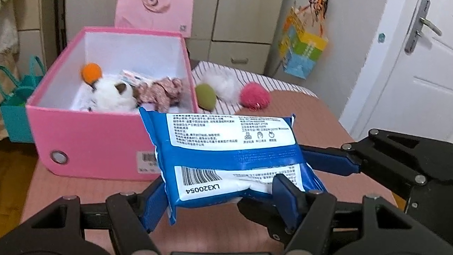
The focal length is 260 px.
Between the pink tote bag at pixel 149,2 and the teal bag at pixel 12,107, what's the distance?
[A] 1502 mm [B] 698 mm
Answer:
B
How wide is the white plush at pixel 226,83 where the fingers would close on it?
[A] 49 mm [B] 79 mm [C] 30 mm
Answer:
B
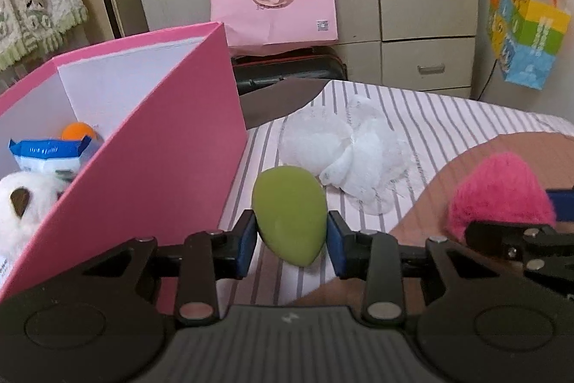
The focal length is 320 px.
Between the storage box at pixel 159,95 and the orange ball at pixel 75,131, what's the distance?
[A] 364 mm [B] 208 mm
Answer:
B
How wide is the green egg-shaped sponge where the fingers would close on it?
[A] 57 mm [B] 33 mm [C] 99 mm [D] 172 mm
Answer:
B
